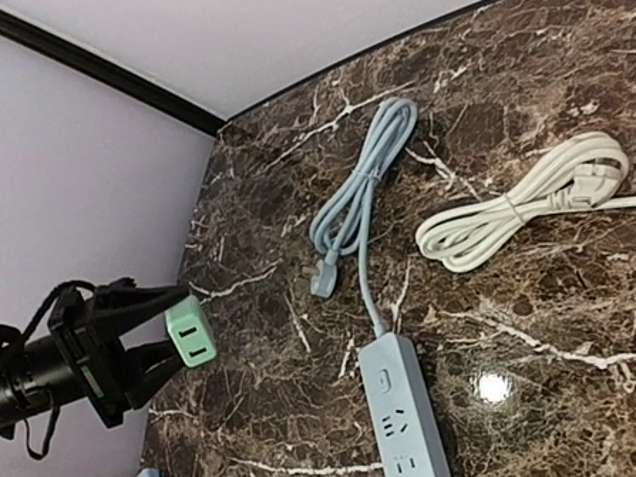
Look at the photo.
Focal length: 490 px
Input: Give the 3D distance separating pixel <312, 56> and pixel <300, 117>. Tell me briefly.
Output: The real-world distance between pixel <312, 56> and pixel <300, 117> is approximately 10.0cm.
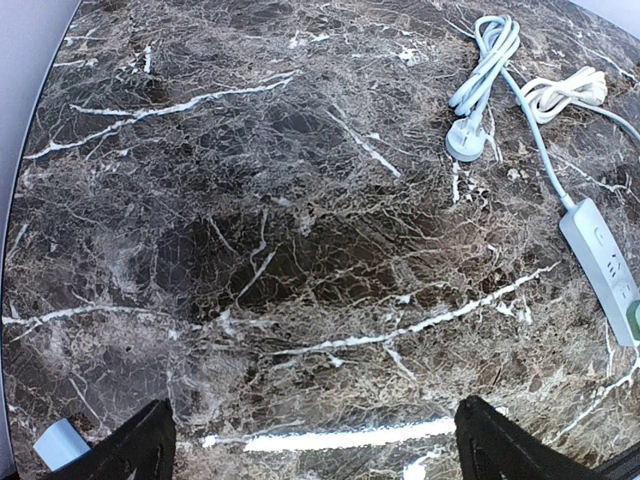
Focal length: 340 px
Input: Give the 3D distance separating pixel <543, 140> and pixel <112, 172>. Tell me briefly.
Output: The real-world distance between pixel <543, 140> and pixel <112, 172> is approximately 43.2cm.
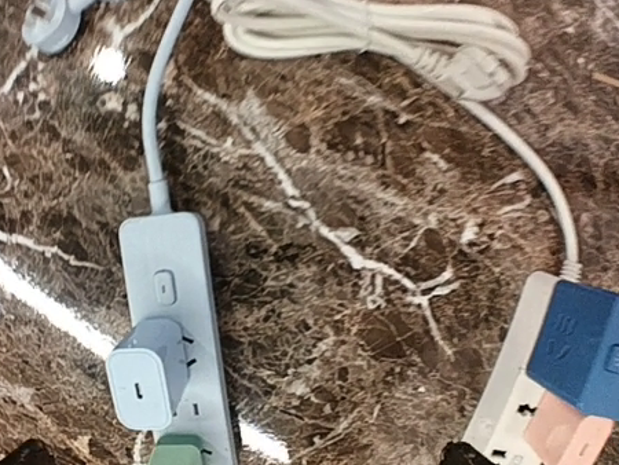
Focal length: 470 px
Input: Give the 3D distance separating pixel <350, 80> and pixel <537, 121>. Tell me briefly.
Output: The real-world distance between pixel <350, 80> and pixel <537, 121> is approximately 12.2cm.
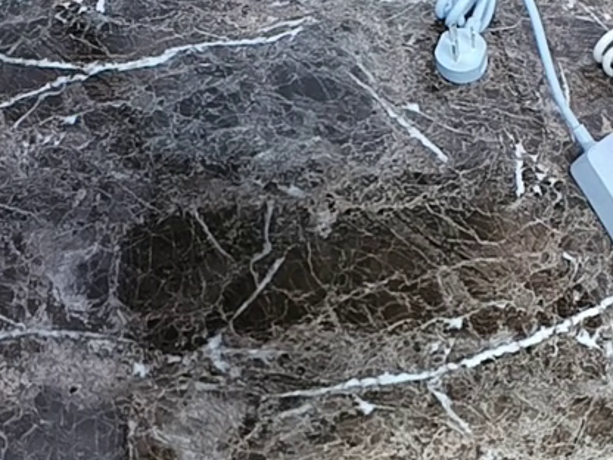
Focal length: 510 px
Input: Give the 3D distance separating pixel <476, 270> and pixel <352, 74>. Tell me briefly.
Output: The real-world distance between pixel <476, 270> and pixel <352, 74> is approximately 14.8cm.
